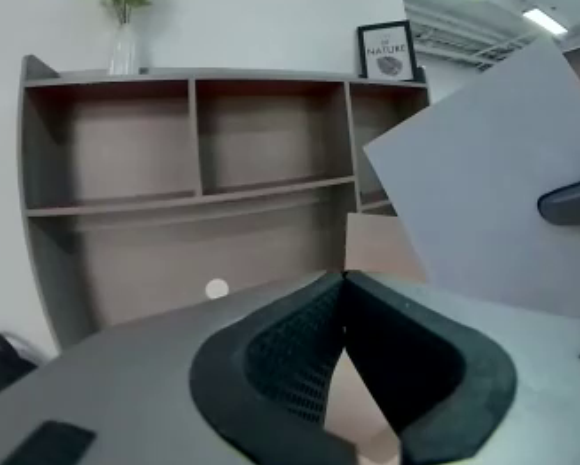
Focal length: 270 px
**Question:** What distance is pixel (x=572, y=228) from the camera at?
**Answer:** 15.6 cm

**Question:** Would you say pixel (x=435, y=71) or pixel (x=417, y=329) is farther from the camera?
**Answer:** Pixel (x=435, y=71)

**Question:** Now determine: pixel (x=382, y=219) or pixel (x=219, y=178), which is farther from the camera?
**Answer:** Pixel (x=219, y=178)

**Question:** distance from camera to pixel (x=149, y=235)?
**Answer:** 61.7 cm

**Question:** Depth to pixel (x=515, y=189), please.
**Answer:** 18.3 cm

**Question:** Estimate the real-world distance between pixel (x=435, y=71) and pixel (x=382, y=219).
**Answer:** 521.2 cm

